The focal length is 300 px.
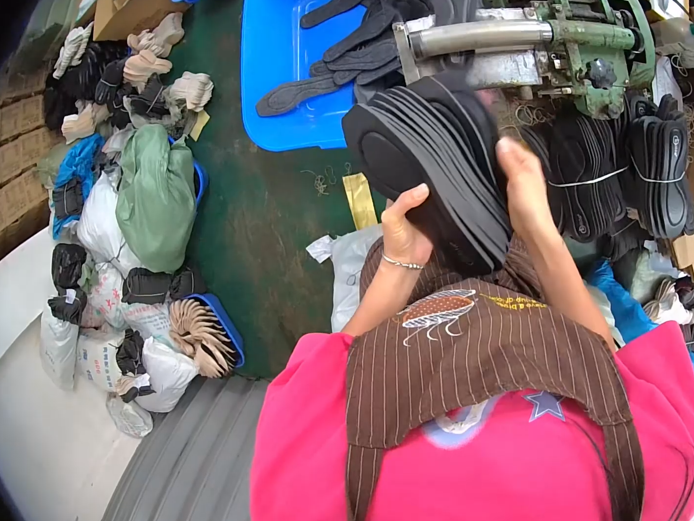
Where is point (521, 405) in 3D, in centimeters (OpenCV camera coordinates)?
(12.3, 10.8, 17.4)

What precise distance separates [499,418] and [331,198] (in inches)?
51.76

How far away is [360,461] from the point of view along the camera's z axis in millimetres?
173

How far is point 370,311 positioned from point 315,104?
26.45 inches

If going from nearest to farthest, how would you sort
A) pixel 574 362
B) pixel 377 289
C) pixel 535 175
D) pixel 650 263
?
pixel 574 362 < pixel 535 175 < pixel 377 289 < pixel 650 263

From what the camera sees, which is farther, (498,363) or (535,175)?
(535,175)

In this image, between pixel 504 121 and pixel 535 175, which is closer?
pixel 535 175

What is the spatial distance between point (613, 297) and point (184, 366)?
250.4 cm

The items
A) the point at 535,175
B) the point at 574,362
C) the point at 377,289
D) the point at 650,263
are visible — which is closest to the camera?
the point at 574,362

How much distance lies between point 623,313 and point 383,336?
1187 millimetres

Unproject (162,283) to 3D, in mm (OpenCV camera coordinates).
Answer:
(-1205, 129, 1664)

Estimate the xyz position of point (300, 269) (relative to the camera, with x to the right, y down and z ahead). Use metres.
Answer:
(-0.256, 0.049, 1.630)

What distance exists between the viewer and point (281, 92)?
72.4 centimetres

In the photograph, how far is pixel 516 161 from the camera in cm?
28.4

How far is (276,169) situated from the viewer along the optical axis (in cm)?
143.1

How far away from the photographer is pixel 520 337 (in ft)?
0.709

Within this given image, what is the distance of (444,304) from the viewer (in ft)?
0.940

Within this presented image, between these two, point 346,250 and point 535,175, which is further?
point 346,250

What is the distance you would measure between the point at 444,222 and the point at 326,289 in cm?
136.9

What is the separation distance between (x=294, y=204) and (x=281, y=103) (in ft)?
2.523

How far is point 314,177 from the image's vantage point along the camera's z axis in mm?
1373

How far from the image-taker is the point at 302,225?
150.3 centimetres

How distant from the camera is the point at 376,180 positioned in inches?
12.59
